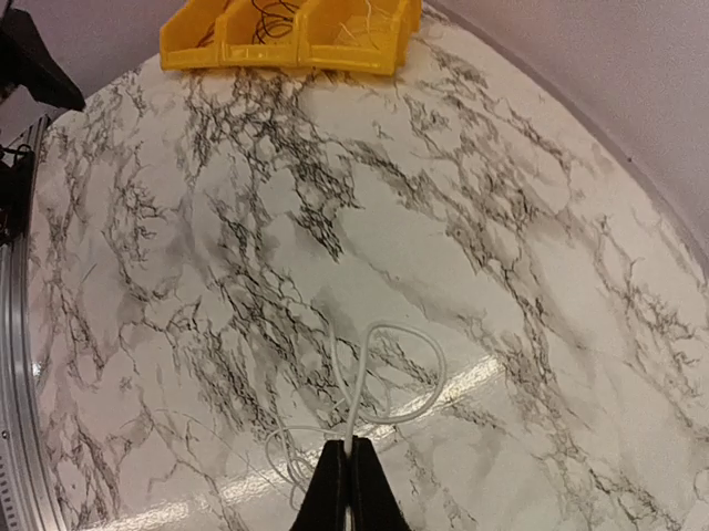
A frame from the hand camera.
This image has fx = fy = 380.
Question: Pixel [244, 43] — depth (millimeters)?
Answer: 469 millimeters.

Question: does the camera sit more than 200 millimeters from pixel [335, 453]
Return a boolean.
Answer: False

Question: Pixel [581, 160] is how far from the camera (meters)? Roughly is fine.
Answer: 0.34 meters.

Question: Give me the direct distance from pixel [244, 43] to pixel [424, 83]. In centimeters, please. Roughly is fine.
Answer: 26 centimeters.

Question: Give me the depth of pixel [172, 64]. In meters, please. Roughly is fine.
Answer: 0.48 meters.

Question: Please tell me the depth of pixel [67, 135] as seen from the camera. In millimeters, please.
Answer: 516 millimeters.

